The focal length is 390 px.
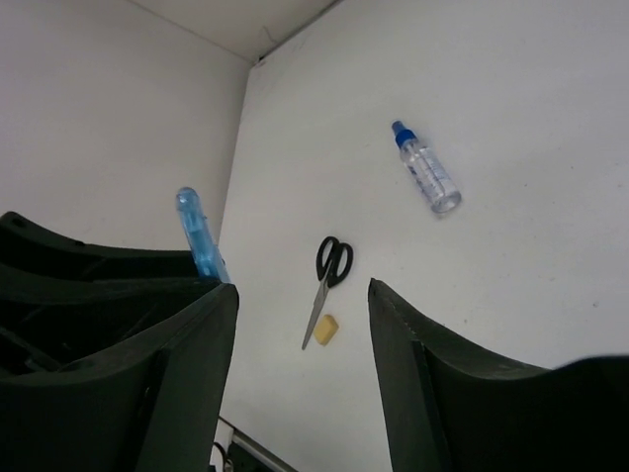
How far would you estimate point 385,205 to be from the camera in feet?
1.518

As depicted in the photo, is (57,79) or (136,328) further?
(57,79)

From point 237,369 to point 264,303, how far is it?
12.3 cm

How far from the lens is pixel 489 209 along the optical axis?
360mm

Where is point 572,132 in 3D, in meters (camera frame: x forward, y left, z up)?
(0.317, -0.211, 0.085)

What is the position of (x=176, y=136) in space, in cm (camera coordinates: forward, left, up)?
(79.1, 27.9, 20.2)

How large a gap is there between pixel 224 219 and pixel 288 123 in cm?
24.1

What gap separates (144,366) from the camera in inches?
2.87

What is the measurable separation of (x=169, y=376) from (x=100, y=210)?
714 millimetres

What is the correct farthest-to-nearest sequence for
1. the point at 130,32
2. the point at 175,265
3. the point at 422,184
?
the point at 130,32, the point at 422,184, the point at 175,265

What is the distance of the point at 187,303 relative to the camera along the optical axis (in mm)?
211

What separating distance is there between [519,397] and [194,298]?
0.191 meters

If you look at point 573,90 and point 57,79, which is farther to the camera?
point 57,79

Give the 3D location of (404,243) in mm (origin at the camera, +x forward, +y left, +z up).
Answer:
(428, -98, -9)

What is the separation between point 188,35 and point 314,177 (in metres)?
0.490

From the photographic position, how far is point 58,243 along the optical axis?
215 mm

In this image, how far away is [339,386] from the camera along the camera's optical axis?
0.457m

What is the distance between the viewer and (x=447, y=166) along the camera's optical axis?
405mm

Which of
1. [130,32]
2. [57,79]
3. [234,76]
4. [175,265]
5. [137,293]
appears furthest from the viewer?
[234,76]

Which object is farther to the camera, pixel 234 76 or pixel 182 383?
pixel 234 76

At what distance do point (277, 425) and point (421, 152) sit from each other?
403 millimetres

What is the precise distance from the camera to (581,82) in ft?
1.048

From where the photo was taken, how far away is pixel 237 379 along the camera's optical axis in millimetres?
632
